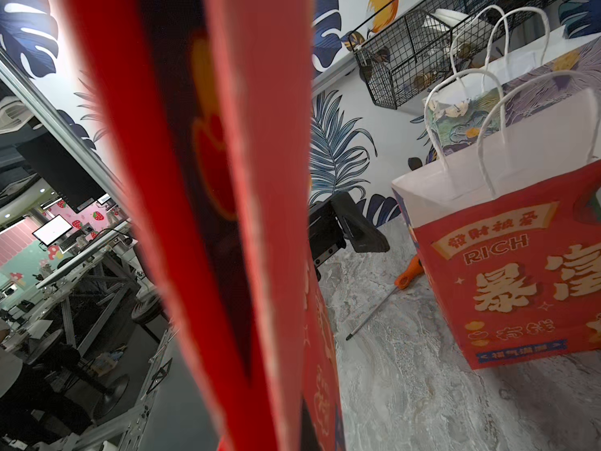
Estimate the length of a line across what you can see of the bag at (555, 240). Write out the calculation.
Real size ~ 27.8 cm
Edge pixels: (533, 115), (575, 351)
Size in the image = sqrt((575 - 533)**2 + (351 - 115)**2) = 240 px
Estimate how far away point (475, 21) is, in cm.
47.2
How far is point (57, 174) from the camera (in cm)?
77.6
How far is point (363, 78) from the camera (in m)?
0.658
